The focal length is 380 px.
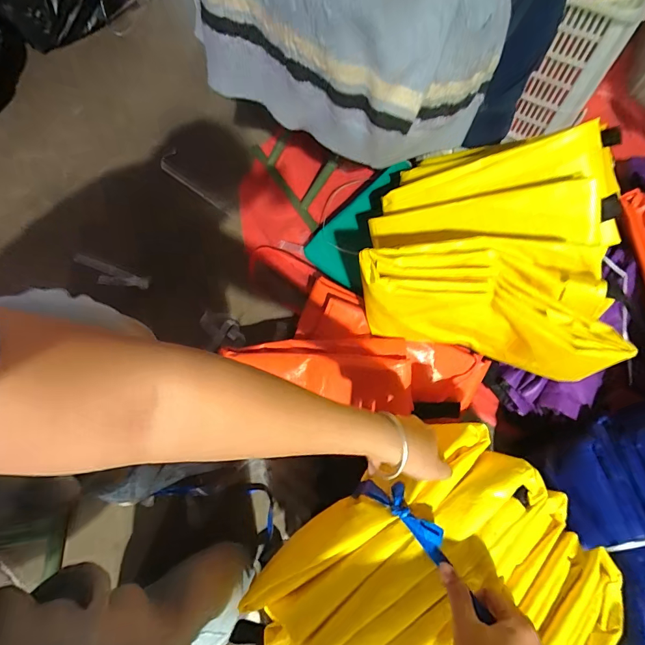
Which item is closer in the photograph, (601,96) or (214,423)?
(214,423)

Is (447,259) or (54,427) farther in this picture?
(447,259)

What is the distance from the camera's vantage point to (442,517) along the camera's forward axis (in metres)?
0.40

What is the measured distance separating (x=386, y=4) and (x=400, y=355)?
43.9 cm

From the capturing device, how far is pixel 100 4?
1.15 metres

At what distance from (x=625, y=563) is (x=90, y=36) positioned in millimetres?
1653

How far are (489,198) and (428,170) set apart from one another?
170 mm

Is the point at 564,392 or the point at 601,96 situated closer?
the point at 564,392

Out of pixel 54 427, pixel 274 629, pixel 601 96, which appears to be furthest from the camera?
pixel 601 96

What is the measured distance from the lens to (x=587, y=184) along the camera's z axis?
47.2 centimetres

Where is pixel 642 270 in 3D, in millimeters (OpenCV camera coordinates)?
(522, -85, 607)

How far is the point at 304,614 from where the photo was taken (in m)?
0.37

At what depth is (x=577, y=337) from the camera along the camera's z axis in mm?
409

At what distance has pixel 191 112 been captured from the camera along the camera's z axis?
1.10 meters

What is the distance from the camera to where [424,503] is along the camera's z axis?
1.339 ft

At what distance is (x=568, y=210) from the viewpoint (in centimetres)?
48.3

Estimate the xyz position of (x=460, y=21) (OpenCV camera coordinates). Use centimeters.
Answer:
(17.3, -37.7, 46.1)

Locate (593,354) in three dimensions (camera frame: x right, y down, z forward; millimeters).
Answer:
(289, 33, 399)

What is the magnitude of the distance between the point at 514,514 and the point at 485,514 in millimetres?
33

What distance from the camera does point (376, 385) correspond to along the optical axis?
0.58 m

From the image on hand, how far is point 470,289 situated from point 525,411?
305 millimetres

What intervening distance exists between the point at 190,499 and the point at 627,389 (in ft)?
2.48

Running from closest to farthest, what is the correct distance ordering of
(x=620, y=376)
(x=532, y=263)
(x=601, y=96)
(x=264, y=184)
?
(x=532, y=263)
(x=620, y=376)
(x=264, y=184)
(x=601, y=96)
